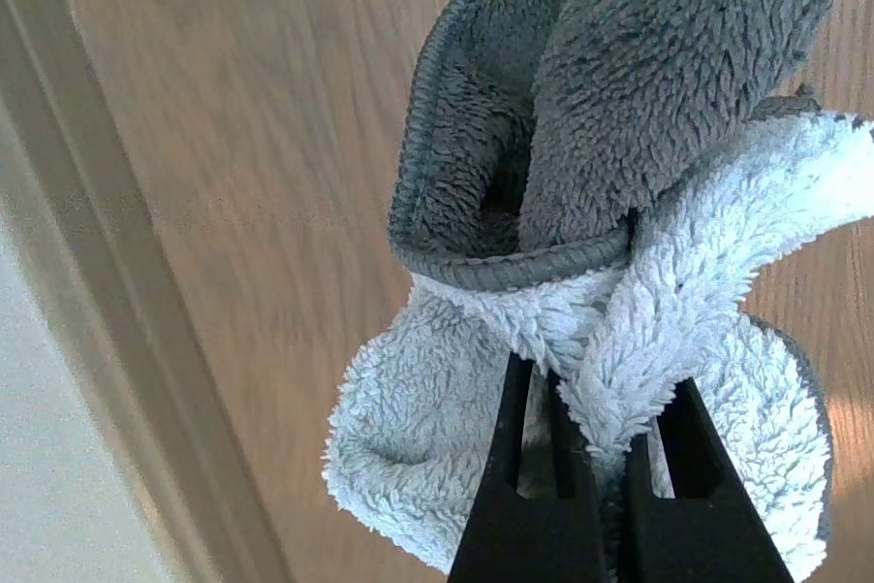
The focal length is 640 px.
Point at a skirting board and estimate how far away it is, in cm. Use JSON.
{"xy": [2, 54], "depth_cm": 27.0}
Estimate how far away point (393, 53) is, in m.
0.296
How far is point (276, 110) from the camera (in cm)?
31.2
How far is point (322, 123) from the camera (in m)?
0.314
